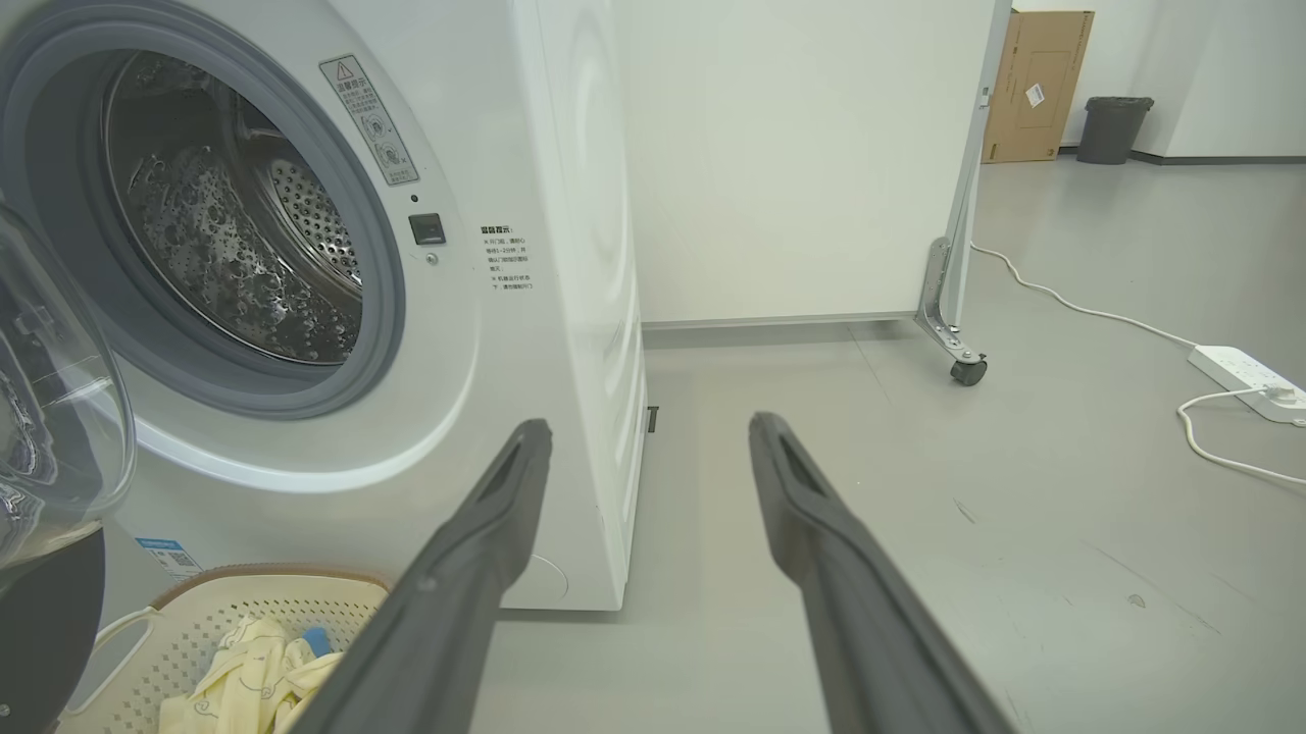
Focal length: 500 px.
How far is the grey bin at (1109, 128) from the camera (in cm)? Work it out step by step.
Physical span ≈ 23.8 cm
Endpoints: (1085, 124), (1136, 133)
Apparent span = √((1136 − 1085)² + (133 − 124)²) = 52 px
Depth = focal length × physical span ÷ apparent span = 500 × 23.8 ÷ 52 = 228.8 cm
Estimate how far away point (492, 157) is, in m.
0.308
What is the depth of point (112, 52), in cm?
33.6
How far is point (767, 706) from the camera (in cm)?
48.6
